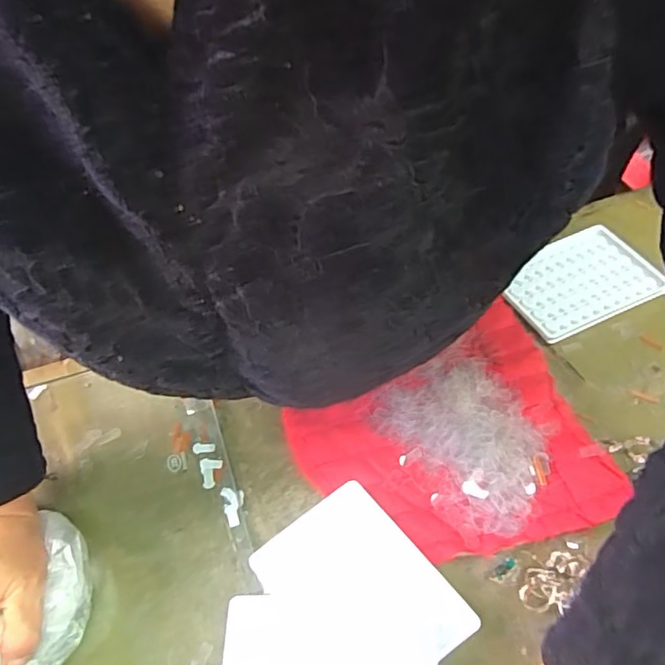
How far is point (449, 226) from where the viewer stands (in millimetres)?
184

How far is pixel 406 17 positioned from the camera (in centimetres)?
14.6

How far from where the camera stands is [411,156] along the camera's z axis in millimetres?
162

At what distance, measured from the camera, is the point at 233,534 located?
1.253ft

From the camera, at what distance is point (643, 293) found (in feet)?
1.66

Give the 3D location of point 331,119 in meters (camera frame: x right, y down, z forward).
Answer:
(0.000, -0.051, 0.160)

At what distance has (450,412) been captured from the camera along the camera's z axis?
1.406ft

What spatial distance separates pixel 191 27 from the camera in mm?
158

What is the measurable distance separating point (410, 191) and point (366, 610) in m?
0.27

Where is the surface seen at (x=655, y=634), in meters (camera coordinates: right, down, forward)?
(0.122, 0.115, 0.195)

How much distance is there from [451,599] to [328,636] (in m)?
0.08

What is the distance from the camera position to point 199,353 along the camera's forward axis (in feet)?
0.70

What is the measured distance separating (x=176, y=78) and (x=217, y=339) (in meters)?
0.08

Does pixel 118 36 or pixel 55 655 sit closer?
pixel 118 36

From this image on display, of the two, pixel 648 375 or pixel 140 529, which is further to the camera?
pixel 648 375

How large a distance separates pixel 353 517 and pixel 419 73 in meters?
0.30

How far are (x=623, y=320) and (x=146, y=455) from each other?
0.42 metres

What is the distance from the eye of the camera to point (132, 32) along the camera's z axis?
16.3cm

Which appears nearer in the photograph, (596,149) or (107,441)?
(596,149)

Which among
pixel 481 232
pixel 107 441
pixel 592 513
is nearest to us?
pixel 481 232

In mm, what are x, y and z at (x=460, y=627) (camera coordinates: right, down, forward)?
(79, 184, 319)

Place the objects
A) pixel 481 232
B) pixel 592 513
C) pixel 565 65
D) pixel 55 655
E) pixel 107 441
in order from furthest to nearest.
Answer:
pixel 107 441
pixel 592 513
pixel 55 655
pixel 481 232
pixel 565 65

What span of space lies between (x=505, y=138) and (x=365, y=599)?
28.2cm
